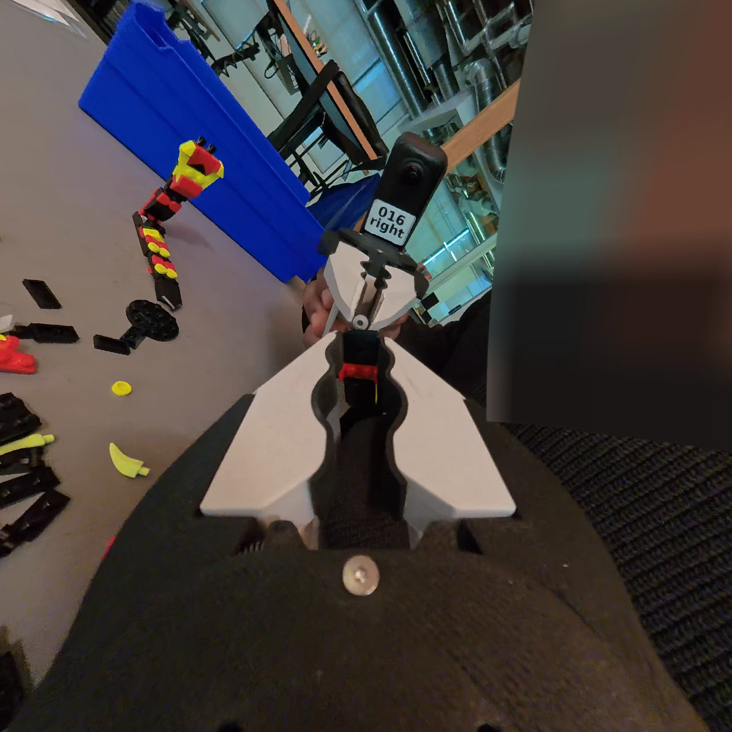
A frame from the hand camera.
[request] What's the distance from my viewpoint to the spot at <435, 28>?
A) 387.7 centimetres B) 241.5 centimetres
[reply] A
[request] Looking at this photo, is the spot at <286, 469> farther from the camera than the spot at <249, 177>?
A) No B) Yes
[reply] A
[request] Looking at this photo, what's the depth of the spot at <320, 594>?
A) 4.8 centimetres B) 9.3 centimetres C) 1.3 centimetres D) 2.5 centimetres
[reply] A
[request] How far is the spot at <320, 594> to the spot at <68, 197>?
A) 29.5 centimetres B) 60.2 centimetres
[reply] A
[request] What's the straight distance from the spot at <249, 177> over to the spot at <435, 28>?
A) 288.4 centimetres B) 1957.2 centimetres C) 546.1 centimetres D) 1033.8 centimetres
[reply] C
